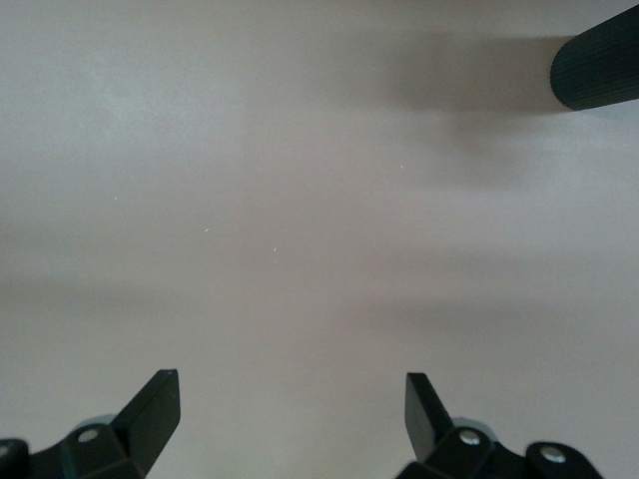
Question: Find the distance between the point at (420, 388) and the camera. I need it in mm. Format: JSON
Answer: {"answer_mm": 132}

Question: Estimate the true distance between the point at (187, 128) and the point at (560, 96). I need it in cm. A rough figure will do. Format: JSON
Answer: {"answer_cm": 50}

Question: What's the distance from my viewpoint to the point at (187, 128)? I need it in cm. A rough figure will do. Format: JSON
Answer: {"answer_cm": 51}

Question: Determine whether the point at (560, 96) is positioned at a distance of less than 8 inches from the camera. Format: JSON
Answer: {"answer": false}

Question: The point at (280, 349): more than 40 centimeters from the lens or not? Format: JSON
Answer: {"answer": true}

